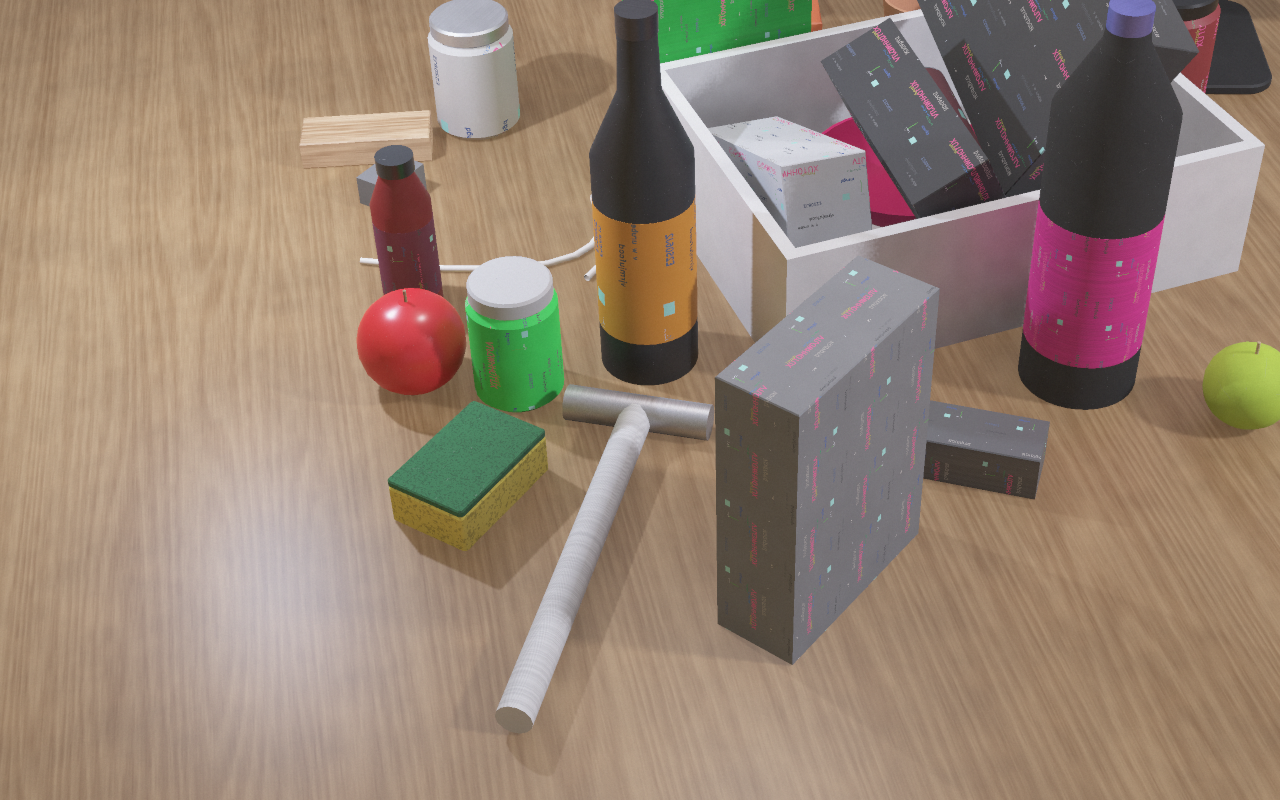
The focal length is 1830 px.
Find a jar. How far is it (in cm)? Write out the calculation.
Pixel: (473, 69)
Endpoints: (432, 73), (515, 65)
Size in the image = √((515 - 432)² + (73 - 65)²) = 83 px
Actual size ≈ 7.5 cm
Depth = focal length · actual size / size in the image = 1830 · 7.5 / 83 = 165.4 cm
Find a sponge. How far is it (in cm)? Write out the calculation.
Pixel: (468, 475)
Endpoints: (414, 528), (521, 420)
Size in the image = √((521 - 414)² + (528 - 420)²) = 152 px
Actual size ≈ 11.0 cm
Depth = focal length · actual size / size in the image = 1830 · 11.0 / 152 = 132.4 cm
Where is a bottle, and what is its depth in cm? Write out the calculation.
Pixel: (644, 215)
Endpoints: (591, 194), (694, 191)
Size in the image = √((694 - 591)² + (194 - 191)²) = 103 px
Actual size ≈ 7.4 cm
Depth = focal length · actual size / size in the image = 1830 · 7.4 / 103 = 131.5 cm
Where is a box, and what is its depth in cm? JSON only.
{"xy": [801, 177], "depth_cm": 137.0}
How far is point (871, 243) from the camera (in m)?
1.341
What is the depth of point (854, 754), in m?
1.129
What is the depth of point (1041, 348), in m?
1.354
